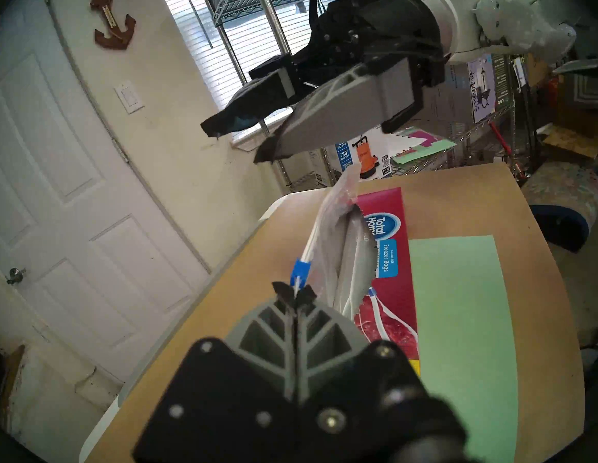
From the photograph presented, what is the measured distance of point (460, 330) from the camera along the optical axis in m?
0.21

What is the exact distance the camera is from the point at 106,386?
3.709 feet

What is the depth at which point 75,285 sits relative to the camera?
97.3 centimetres

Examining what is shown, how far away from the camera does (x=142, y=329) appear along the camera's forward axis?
1.19 metres

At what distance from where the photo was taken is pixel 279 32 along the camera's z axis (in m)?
0.54

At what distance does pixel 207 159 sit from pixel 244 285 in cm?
82.0

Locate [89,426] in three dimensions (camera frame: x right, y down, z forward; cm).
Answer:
(-105.6, 99.2, 93.3)

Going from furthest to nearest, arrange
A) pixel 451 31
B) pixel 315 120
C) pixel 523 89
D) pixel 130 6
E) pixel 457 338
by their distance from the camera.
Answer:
pixel 523 89 > pixel 130 6 > pixel 457 338 > pixel 451 31 > pixel 315 120

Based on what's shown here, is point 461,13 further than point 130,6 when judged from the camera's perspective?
No

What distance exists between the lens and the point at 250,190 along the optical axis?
1168mm

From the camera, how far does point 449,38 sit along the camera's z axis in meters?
0.17

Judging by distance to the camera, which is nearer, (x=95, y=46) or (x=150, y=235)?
(x=95, y=46)

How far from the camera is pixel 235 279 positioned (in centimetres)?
40.4

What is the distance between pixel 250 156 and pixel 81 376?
4.771ft

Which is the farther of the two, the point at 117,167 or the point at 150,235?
the point at 150,235

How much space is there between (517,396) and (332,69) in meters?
0.29

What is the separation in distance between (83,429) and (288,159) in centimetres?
168.9

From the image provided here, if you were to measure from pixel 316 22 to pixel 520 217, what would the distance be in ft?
1.09

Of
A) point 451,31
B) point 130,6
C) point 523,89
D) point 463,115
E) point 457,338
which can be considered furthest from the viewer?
point 523,89

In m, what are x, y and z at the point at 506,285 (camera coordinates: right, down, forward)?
(0.211, 0.054, 0.227)

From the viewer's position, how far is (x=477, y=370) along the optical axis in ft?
0.58

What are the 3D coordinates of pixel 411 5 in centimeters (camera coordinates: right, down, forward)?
(8.2, -16.5, 15.0)

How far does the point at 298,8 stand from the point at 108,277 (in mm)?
1532
